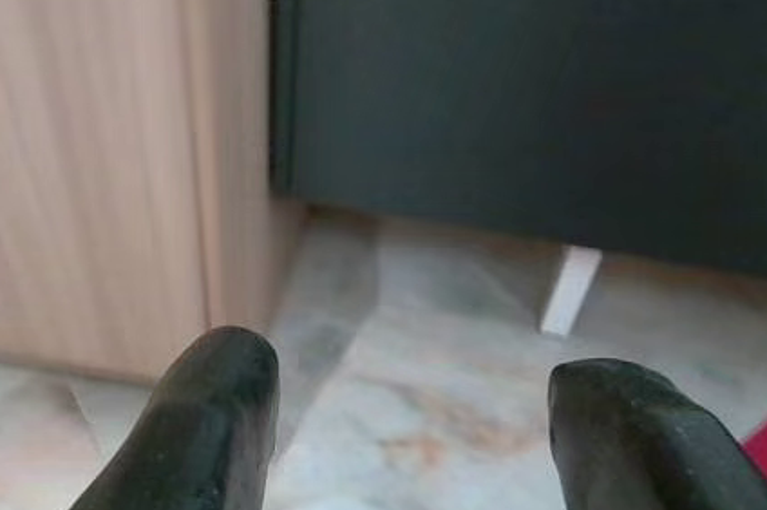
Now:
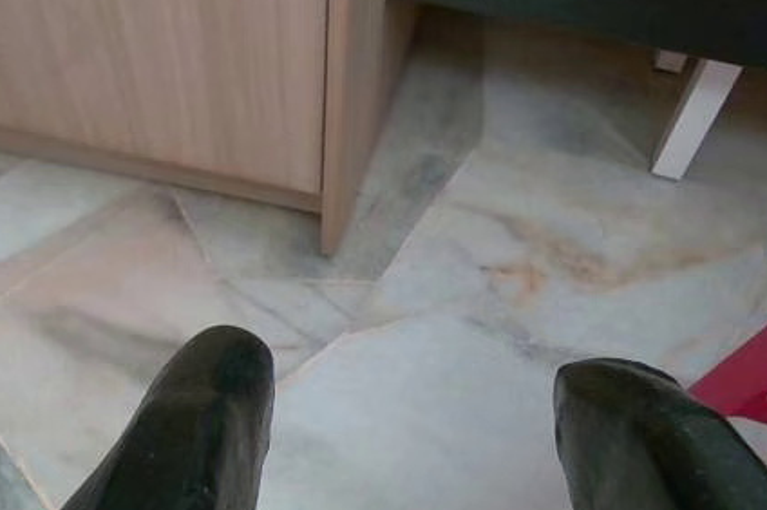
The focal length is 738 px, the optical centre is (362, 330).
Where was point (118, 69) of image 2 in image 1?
[1, 283]
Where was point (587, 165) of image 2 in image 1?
[478, 327]
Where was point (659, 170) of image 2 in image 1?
[547, 328]
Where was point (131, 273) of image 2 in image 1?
[21, 474]
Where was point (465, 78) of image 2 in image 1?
[360, 245]
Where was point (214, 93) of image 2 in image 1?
[98, 303]
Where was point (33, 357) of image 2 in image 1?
out of view
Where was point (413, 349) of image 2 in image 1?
out of view
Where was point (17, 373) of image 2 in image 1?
out of view
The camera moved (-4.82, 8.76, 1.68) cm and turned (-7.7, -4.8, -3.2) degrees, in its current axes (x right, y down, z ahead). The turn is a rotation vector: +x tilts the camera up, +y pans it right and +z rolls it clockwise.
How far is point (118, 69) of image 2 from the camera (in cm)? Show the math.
In image 1: (1, 283)
Lens distortion: small
Corrected for the turn = (1, 283) rotated by (7.7, 4.8, 3.2) degrees = (75, 167)
Shift in y = 167 − 69 = 98 px
Pixels from centre = 167 − 330 = -163 px
Depth = (focal length × move down − pixels from centre × move ahead) ÷ shift = (738 × 8.76 − (-163) × 1.68) ÷ 98 = (6464.88 − (-273.84)) ÷ 98 = 6738.72 ÷ 98 = 68.8 cm
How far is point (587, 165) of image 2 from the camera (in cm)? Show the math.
In image 1: (478, 327)
Lens distortion: small
Corrected for the turn = (478, 327) rotated by (7.7, 4.8, 3.2) degrees = (547, 235)
Shift in y = 235 − 165 = 70 px
Pixels from centre = 235 − 330 = -95 px
Depth = (focal length × move down − pixels from centre × move ahead) ÷ shift = (738 × 8.76 − (-95) × 1.68) ÷ 70 = (6464.88 − (-159.6)) ÷ 70 = 6624.48 ÷ 70 = 94.6 cm
